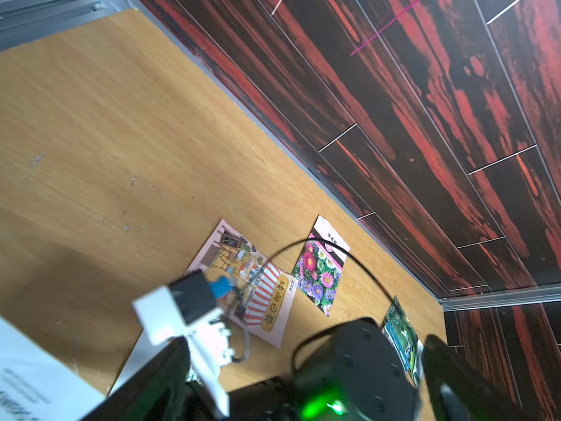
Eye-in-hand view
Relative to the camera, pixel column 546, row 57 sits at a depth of 302 millimetres.
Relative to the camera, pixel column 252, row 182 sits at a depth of 452 millimetres.
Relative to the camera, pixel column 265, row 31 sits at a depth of 405 millimetres.
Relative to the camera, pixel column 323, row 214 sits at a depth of 548 millimetres.
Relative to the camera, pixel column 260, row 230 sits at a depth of 427 millimetres.
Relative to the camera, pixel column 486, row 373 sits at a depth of 632 millimetres.
